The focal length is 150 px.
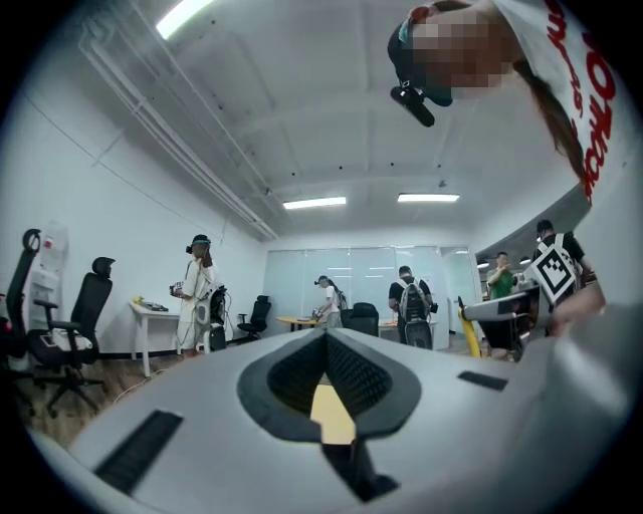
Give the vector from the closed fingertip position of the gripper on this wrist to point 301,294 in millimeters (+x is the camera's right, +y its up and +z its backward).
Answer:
(-490, -819, -3257)

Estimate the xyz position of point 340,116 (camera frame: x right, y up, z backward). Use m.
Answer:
(0.269, 2.215, -1.880)

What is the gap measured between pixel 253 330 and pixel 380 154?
437.5 cm

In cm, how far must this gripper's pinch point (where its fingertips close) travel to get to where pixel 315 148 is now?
312.9

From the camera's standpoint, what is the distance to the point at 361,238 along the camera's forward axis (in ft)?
11.555

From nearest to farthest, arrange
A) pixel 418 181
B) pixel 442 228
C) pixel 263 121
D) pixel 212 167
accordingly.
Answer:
1. pixel 263 121
2. pixel 212 167
3. pixel 418 181
4. pixel 442 228

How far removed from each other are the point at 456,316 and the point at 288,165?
4.956 m

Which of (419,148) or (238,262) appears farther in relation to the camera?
(238,262)

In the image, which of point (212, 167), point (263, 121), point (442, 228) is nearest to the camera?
point (263, 121)

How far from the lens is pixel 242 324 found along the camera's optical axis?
2.856 m

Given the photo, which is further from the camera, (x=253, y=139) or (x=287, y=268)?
(x=287, y=268)

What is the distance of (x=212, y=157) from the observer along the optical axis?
6.966ft

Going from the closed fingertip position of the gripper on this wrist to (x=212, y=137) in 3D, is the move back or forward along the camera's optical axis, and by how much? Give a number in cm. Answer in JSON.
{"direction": "forward", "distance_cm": 150.4}

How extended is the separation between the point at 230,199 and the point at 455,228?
16.769 feet

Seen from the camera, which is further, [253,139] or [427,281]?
[427,281]

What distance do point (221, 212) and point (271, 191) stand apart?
3.917ft

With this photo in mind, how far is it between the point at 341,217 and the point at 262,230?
1977 mm

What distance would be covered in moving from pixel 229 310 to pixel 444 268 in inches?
191.57

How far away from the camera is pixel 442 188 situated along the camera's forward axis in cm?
299.0

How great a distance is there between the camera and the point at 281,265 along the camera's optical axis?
3.681 metres

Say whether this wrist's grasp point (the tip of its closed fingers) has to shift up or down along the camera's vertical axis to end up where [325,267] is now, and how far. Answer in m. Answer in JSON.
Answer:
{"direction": "down", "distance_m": 0.201}

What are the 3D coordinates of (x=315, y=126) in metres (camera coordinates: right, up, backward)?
(-0.118, 2.157, -2.055)

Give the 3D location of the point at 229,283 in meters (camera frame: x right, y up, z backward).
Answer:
(-1.913, -0.557, -2.785)

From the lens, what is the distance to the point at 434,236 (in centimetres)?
319.3

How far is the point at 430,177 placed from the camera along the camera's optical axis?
250.7 cm

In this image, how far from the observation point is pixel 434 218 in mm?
3318

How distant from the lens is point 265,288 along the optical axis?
3.585m
